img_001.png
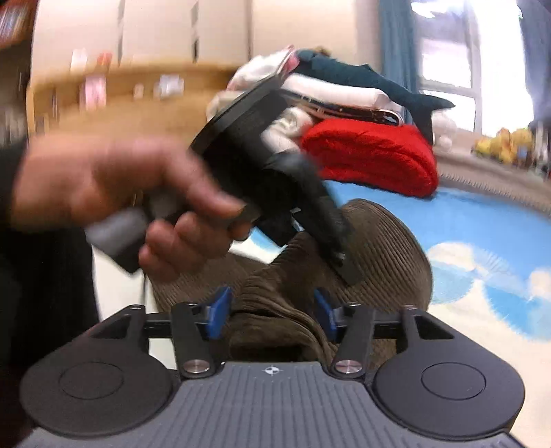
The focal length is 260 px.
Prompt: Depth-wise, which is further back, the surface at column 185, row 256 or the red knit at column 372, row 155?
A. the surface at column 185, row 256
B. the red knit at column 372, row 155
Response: B

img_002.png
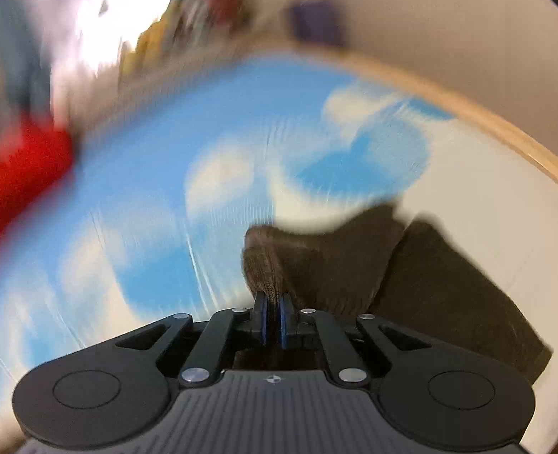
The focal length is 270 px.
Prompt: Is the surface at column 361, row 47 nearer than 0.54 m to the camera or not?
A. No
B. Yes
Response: A

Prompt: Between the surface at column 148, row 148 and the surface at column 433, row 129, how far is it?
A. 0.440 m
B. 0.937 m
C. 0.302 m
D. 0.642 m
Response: D

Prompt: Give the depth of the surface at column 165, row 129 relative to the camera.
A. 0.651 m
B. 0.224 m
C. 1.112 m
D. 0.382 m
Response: A

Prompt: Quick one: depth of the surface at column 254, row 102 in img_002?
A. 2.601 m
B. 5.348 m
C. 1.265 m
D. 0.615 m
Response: D

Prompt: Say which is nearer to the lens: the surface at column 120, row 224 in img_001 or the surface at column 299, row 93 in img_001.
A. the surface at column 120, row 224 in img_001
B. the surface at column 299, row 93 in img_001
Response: A

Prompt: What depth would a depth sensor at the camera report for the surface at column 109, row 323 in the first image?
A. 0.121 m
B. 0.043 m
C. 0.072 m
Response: C

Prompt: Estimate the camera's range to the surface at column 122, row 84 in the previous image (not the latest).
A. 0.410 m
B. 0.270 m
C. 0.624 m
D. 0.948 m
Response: D

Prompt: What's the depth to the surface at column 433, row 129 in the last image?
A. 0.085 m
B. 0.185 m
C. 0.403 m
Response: C

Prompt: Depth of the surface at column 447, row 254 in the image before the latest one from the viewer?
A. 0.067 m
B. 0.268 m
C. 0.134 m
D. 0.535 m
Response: D

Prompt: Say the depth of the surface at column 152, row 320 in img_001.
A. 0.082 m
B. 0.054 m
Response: A

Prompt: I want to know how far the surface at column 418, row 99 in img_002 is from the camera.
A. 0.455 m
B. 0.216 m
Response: A

